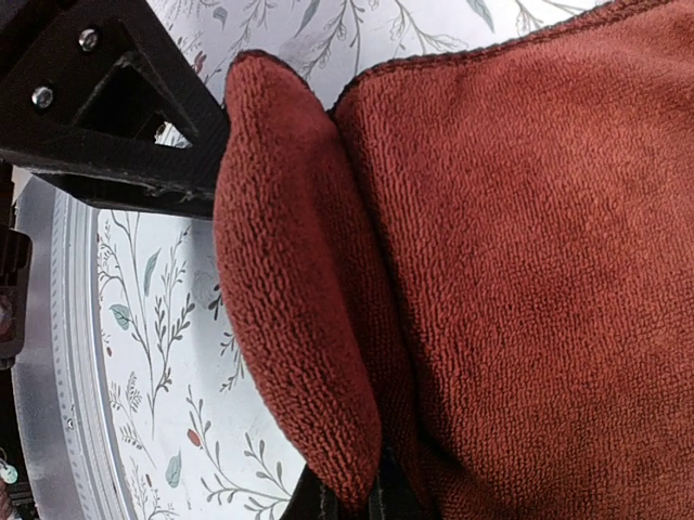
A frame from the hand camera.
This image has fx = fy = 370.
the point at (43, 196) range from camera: 37 cm
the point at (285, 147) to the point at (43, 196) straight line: 48 cm
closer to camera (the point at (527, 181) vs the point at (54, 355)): the point at (527, 181)
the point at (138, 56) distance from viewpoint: 9 cm
